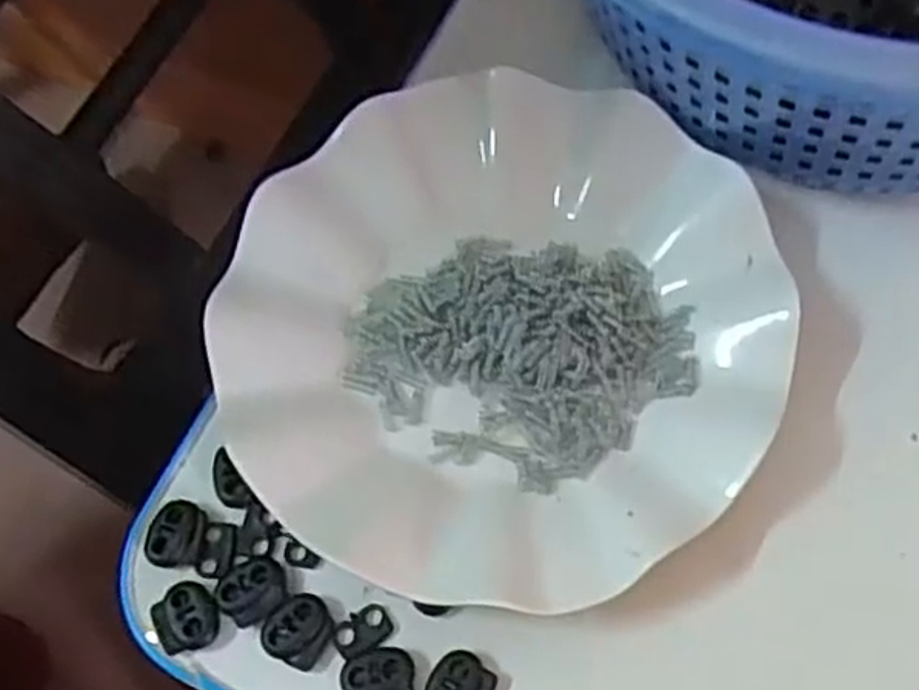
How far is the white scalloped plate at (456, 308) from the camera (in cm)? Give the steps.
Opposite edges: (205, 340), (798, 340)
Physical span ~ 19.3 cm
Span in the image = 798 - 205 = 593 px
Focal length ~ 1000 px
Depth = focal length * physical span / span in the image = 1000 * 19.3 / 593 = 32.5 cm
